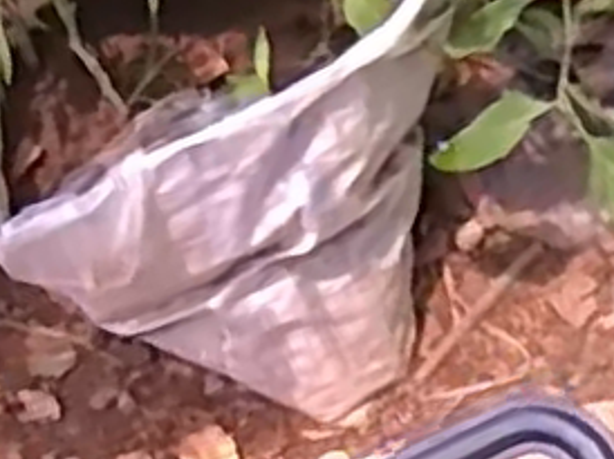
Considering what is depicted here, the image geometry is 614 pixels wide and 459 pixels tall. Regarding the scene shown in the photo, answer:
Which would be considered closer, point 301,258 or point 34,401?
point 301,258

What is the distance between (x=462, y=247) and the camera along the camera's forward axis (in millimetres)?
1063

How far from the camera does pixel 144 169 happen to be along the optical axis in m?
0.81

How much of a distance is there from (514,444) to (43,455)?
0.66 m

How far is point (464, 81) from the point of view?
3.576 feet

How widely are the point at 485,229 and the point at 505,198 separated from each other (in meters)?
0.03

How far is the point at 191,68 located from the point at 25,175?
0.15m

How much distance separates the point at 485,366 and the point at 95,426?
301 mm

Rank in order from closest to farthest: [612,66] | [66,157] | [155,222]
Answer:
[155,222] → [66,157] → [612,66]

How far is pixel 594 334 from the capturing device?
3.405 ft

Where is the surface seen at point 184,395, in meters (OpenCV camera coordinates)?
(-0.094, 0.126, 1.002)

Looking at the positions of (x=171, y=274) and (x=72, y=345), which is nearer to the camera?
(x=171, y=274)

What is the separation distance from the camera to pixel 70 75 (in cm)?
94.0

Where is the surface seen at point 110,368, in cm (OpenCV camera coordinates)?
(-15.2, 10.7, 100.6)

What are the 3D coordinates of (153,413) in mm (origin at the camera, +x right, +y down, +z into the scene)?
(-117, 140, 998)

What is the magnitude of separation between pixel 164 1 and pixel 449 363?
352 millimetres

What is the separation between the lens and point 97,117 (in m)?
0.94

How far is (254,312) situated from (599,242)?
31.7 cm

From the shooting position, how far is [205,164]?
822 mm

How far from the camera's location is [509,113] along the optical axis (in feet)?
2.93

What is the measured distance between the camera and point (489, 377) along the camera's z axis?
101.5 centimetres

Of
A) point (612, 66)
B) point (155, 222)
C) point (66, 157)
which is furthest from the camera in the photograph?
point (612, 66)

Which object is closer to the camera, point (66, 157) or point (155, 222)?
point (155, 222)
